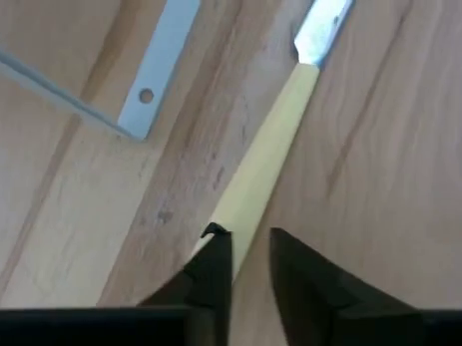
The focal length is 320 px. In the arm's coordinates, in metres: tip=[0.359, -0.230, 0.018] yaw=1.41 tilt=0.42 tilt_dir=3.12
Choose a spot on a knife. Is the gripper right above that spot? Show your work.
Knife: pixel (238, 212)
Where the gripper would land: (247, 236)
Offset right in the picture: about -0.004 m
Offset up in the picture: about 0.010 m
Picture right, in the arm's axes = (cos(yaw), sin(yaw)) = (cos(1.41), sin(1.41)) = (0.160, 0.987)
Picture up, in the arm's axes = (-sin(yaw), cos(yaw)) = (-0.987, 0.160)
Move = offset right * picture right + offset up * picture up = -0.004 * (0.160, 0.987) + 0.010 * (-0.987, 0.160) = (-0.011, -0.002) m
Goal = tip + move = (0.359, -0.230) + (-0.011, -0.002) = (0.348, -0.232) m
Distance to move = sqrt((-0.011)^2 + (-0.002)^2) = 0.011 m
Lined up (within 0.02 m)? 0.011 < 0.02, so yes
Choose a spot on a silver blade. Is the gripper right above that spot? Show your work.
Silver blade: pixel (327, 14)
Where the gripper would land: (247, 236)
Offset right in the picture: about 0.033 m
Offset up in the picture: about 0.087 m
Picture right, in the arm's axes = (cos(yaw), sin(yaw)) = (cos(1.41), sin(1.41)) = (0.160, 0.987)
Picture up, in the arm's axes = (-sin(yaw), cos(yaw)) = (-0.987, 0.160)
Move = offset right * picture right + offset up * picture up = 0.033 * (0.160, 0.987) + 0.087 * (-0.987, 0.160) = (-0.081, 0.046) m
Goal = tip + move = (0.359, -0.230) + (-0.081, 0.046) = (0.278, -0.184) m
Distance to move = sqrt((-0.081)^2 + 0.046^2) = 0.093 m
Lined up (within 0.02 m)? 0.093 >= 0.02, so no
